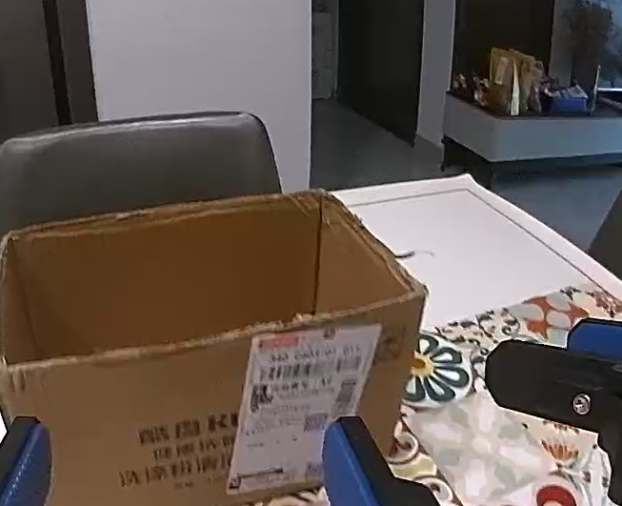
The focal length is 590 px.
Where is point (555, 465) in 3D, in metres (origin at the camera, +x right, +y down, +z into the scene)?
(0.193, 0.154, 0.398)

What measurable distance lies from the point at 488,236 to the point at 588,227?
1.923 meters

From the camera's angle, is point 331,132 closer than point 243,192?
No

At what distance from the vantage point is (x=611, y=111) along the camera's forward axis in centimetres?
268.9

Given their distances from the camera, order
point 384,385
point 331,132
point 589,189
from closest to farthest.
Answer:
point 384,385 → point 589,189 → point 331,132

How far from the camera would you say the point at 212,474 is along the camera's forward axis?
322mm

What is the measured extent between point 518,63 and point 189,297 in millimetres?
2343

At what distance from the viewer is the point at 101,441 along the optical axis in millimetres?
279

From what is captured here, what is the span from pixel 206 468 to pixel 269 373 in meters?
0.076

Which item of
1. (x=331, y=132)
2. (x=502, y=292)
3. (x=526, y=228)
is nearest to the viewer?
(x=502, y=292)

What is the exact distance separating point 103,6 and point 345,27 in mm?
2545

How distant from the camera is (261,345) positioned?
0.284m

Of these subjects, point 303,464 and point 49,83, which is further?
point 49,83

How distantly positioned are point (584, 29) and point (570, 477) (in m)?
2.729

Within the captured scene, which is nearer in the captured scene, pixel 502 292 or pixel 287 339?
pixel 287 339

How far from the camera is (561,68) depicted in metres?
2.854

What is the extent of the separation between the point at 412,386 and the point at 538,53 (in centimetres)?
280.9

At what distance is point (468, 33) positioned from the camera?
2.565 meters

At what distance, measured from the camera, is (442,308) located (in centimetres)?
56.7

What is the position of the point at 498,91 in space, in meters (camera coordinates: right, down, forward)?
(0.852, -0.703, 2.446)

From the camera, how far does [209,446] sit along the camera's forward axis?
1.012 ft

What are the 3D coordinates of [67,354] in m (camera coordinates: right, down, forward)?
(-0.180, 0.076, 0.405)

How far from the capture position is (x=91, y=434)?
274 mm
